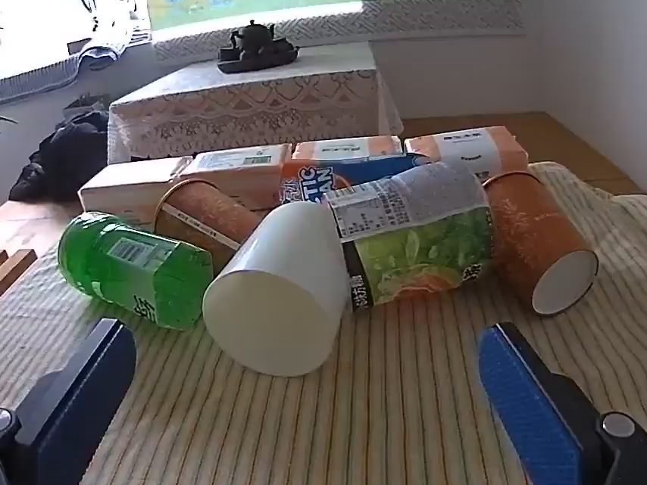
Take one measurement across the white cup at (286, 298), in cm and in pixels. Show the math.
Real size ≈ 9.5 cm
Edge pixels: (236, 360), (338, 235)
Apparent size = √((338 - 236)² + (360 - 235)²) = 161 px
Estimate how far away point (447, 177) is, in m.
0.284
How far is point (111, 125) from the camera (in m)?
1.167
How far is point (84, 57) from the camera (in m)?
1.740
